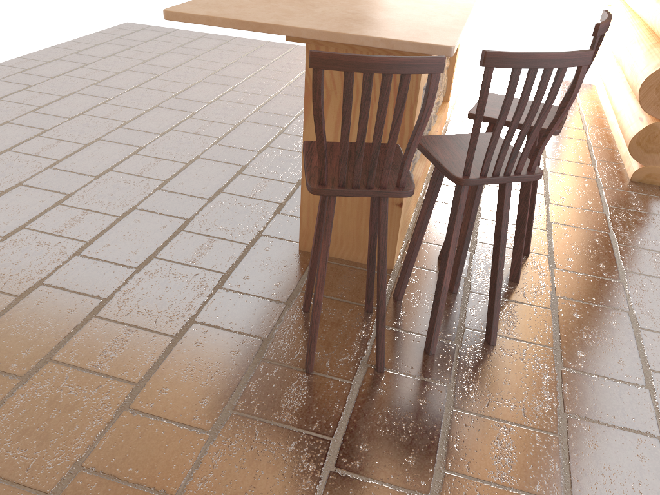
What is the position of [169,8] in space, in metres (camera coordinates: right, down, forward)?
(-0.66, -0.99, 2.36)

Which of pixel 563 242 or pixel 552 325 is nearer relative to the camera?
pixel 552 325

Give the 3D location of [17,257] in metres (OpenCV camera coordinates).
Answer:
(-1.62, 0.05, 2.97)

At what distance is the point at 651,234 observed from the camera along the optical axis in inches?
141

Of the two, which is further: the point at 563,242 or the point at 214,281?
the point at 563,242

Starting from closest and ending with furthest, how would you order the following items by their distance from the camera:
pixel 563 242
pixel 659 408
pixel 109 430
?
pixel 109 430
pixel 659 408
pixel 563 242

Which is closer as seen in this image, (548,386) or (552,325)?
(548,386)

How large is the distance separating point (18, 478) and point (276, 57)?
5535mm

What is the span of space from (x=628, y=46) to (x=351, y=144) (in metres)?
3.52

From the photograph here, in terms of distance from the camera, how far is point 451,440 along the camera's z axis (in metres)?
2.15

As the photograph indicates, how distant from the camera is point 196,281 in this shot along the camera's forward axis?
289 cm

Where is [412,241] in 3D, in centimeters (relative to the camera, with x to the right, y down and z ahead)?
(38, -3, 265)

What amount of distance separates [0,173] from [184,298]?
6.25ft

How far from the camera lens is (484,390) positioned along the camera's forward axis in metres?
2.37

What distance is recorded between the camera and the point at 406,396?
2.32m

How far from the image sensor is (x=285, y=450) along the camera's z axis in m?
2.07

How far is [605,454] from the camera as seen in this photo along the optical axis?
2.14 meters

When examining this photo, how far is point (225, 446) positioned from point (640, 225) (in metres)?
2.98

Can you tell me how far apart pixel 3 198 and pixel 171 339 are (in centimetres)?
174

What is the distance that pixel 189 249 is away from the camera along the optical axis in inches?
123

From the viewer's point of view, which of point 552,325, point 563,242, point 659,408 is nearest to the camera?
point 659,408

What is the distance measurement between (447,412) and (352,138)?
1.33 metres

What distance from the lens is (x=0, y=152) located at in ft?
13.2
